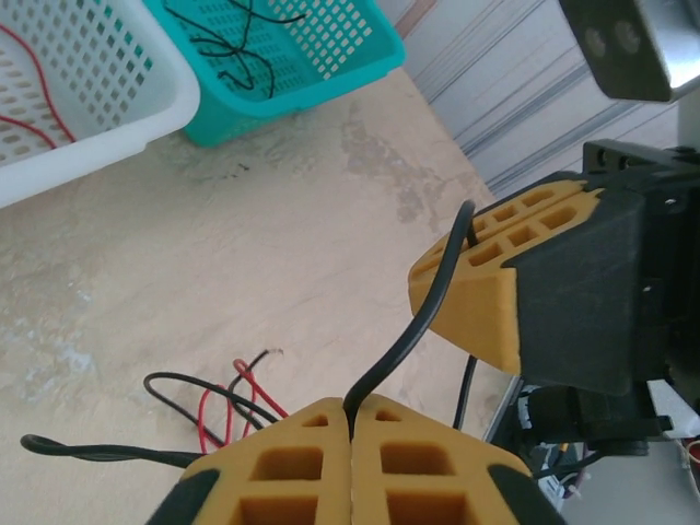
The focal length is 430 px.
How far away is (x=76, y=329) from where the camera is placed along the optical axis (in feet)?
0.918

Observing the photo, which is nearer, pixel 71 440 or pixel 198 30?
pixel 71 440

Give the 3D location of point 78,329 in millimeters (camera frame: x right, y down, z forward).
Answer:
(-177, 46, 280)

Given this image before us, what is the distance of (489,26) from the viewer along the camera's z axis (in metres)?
0.617

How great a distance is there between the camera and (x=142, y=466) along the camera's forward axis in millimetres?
273

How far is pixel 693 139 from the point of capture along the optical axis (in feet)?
0.417

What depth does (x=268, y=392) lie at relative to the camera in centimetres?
34.0

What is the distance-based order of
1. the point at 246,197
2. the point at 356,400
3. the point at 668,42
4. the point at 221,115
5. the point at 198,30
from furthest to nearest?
1. the point at 198,30
2. the point at 246,197
3. the point at 221,115
4. the point at 668,42
5. the point at 356,400

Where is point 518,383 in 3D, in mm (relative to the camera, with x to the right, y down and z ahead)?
(212, 151, 518)

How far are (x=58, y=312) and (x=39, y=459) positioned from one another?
0.291ft

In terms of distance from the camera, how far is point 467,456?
0.064 m

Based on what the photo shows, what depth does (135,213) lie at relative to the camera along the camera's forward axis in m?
0.331

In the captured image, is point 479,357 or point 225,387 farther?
point 225,387

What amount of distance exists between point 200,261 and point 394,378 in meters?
0.214

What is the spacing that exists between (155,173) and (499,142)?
54.1cm

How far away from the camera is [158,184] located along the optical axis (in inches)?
13.80

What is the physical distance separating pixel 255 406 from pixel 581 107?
59.1 cm

